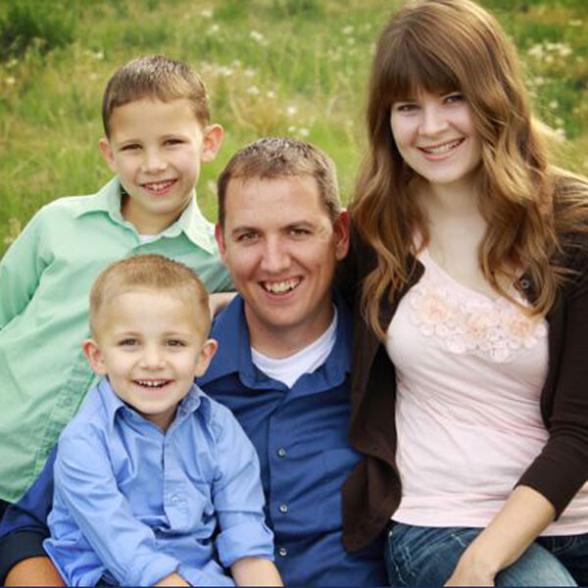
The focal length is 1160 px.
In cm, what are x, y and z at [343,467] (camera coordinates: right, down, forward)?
(13, 46, 307)

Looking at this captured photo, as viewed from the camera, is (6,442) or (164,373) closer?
(164,373)

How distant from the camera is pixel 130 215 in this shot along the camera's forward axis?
11.8 feet

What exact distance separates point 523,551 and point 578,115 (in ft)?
12.2

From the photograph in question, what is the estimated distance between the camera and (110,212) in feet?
11.6

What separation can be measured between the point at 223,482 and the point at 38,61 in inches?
150

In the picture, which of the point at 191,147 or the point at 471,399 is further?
the point at 191,147

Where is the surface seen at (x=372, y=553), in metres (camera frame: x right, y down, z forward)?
(0.21, 0.68, 3.04)

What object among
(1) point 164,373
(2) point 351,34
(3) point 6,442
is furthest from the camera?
(2) point 351,34

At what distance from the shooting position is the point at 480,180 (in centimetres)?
299

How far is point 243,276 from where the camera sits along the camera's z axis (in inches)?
121

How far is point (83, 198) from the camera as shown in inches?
143

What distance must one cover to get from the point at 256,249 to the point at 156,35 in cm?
374

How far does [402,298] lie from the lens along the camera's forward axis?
302 centimetres

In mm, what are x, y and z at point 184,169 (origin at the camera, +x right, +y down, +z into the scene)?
(-326, -372, 3461)

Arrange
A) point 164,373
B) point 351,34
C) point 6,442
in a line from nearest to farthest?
point 164,373 → point 6,442 → point 351,34

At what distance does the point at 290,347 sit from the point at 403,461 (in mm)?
448

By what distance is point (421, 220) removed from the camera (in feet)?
10.1

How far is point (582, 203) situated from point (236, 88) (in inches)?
134

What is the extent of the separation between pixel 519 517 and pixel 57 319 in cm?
149

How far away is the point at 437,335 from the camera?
115 inches

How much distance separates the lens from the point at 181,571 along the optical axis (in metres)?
2.76

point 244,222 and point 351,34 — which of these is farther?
point 351,34
